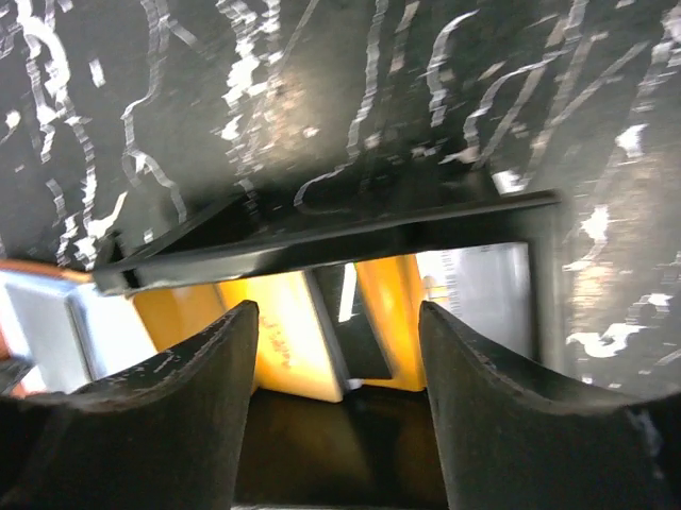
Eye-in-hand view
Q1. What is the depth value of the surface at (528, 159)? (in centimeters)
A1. Approximately 16.4 centimeters.

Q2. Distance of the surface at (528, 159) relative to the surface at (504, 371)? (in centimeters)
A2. Approximately 10.9 centimeters.

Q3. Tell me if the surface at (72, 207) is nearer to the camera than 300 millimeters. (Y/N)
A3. Y.

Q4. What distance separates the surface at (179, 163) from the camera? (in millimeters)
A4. Approximately 197 millimeters.

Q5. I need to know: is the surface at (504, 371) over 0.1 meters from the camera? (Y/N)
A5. N.

